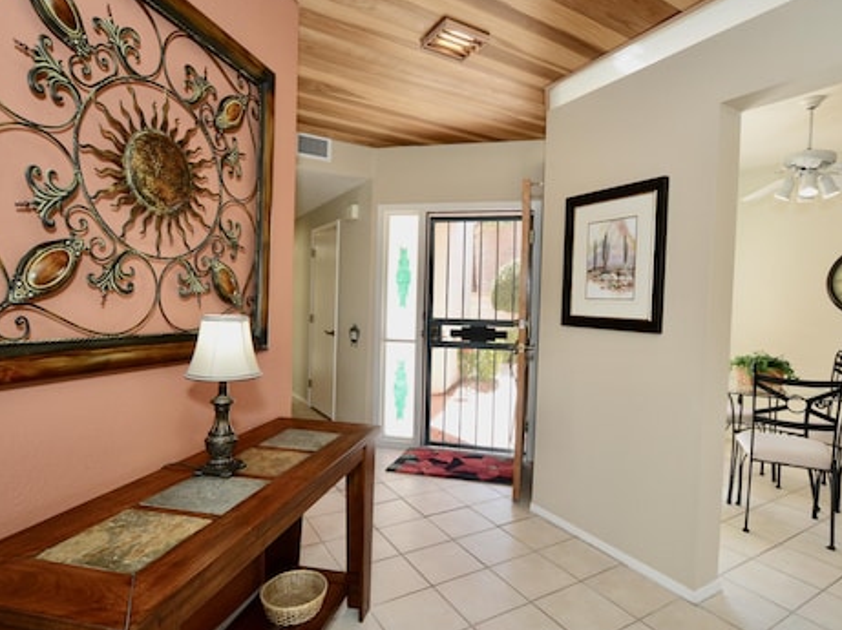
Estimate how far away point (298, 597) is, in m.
1.721
